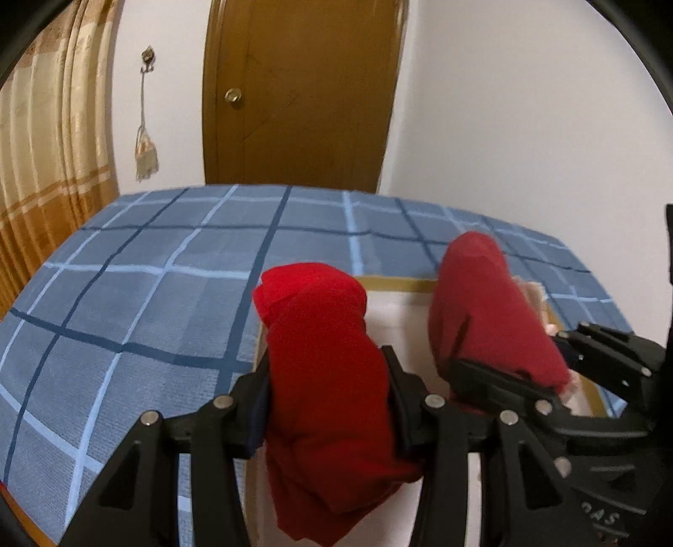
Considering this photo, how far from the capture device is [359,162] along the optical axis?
1.24 m

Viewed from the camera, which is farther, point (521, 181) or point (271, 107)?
point (271, 107)

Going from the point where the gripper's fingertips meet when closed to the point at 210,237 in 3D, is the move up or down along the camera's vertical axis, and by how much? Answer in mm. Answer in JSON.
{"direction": "up", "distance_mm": 97}

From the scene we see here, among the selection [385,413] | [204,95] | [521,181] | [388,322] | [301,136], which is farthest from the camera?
[301,136]

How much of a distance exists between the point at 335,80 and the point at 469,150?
67.0cm

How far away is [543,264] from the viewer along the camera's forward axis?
1.192 ft

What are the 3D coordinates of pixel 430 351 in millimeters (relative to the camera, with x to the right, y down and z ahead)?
(83, 52, 197)

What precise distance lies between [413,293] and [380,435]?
7.35 inches

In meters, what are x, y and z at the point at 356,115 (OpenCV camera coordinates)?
(0.133, -0.844, 1.063)

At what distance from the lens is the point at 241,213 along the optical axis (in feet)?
1.17

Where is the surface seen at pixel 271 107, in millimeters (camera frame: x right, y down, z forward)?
(-250, -787, 913)

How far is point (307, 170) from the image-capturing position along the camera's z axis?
117.2 centimetres

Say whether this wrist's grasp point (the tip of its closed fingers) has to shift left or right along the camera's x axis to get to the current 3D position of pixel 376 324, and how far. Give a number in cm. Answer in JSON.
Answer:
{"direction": "right", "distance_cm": 4.0}

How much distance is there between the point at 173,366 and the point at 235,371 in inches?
1.98

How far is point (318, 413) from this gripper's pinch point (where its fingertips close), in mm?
59

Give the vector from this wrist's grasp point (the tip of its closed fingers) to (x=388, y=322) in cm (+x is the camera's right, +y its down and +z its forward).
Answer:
(5.1, -0.5, 8.6)

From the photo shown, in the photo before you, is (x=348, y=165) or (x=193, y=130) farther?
(x=348, y=165)

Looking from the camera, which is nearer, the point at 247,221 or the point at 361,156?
the point at 247,221

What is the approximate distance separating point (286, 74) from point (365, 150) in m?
0.57

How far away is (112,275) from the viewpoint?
225 mm

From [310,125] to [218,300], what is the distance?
1113mm

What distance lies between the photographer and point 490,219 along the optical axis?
1.610ft

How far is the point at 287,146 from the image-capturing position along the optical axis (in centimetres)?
106.2

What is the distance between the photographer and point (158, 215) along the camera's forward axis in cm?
34.1

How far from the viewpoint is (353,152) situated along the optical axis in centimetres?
119.2

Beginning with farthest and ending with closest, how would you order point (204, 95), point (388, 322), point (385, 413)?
point (204, 95), point (388, 322), point (385, 413)

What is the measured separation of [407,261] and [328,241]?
0.10m
